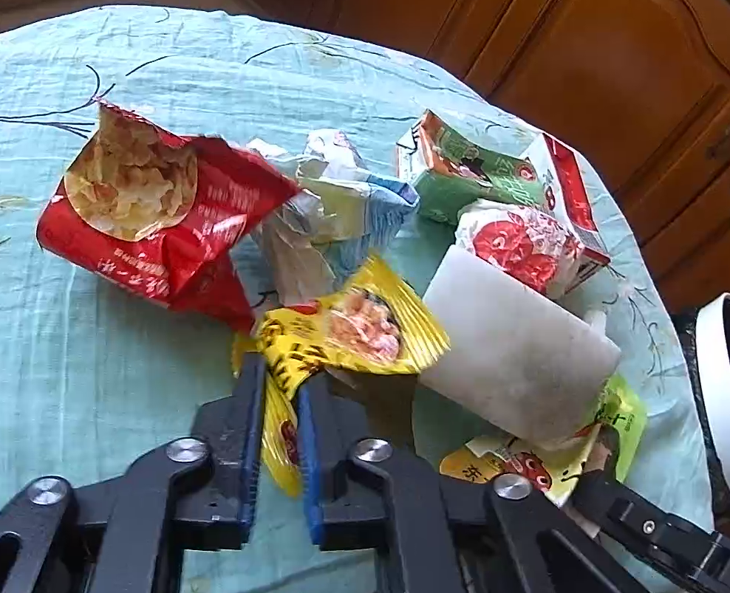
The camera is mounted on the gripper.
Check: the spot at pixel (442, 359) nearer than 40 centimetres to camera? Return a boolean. true
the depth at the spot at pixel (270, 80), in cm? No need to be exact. It's roughly 25 centimetres from the lens.
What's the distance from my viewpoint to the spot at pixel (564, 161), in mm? About 254 millimetres from the camera.
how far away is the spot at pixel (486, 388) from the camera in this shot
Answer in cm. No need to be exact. That's 16 centimetres.
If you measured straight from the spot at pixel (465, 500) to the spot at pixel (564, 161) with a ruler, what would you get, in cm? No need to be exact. About 24 centimetres, straight-line.
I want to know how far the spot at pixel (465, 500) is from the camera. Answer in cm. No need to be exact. It's 8 centimetres away.
